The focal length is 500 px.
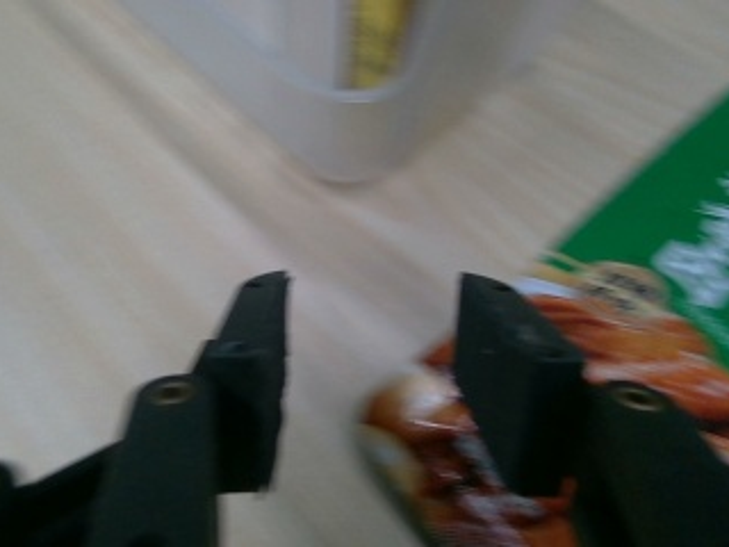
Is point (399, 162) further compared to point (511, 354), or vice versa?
point (399, 162)

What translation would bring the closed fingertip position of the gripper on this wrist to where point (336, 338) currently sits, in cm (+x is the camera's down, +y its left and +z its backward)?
(1.4, 0.8, -4.3)

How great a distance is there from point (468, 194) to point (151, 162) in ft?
0.388

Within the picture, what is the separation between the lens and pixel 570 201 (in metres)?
0.190

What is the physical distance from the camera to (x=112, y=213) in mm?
167

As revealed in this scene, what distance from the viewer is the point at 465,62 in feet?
0.578

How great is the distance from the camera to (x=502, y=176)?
19.2cm

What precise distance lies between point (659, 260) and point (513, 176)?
0.057 m

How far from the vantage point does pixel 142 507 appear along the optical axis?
46 millimetres

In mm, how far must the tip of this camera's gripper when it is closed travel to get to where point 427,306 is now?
55

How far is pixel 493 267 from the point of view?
0.570 ft

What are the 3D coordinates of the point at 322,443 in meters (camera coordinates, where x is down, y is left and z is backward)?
(0.048, 0.012, -0.141)

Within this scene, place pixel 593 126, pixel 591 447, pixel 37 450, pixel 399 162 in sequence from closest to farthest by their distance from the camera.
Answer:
pixel 591 447
pixel 37 450
pixel 399 162
pixel 593 126

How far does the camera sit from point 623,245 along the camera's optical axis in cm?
18.0

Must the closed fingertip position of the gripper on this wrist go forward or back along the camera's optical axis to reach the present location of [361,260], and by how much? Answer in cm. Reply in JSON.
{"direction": "forward", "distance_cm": 5.6}

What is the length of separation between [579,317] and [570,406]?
95 millimetres

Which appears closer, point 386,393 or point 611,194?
point 386,393

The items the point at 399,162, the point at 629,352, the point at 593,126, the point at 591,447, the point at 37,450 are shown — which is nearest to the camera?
the point at 591,447

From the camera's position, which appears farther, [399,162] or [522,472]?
[399,162]

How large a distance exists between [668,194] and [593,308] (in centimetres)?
6.4

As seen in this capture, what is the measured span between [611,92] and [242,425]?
0.217 m

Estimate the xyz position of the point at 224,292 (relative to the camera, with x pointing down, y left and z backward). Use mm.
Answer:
(6, 46, -158)

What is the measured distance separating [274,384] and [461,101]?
15.5 cm

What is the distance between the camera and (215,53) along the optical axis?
0.576ft

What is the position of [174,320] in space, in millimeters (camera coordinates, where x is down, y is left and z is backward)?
(15, 60, -152)

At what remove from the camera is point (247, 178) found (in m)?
0.180

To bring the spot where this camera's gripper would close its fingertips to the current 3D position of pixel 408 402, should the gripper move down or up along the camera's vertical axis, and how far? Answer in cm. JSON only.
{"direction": "down", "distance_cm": 3.1}
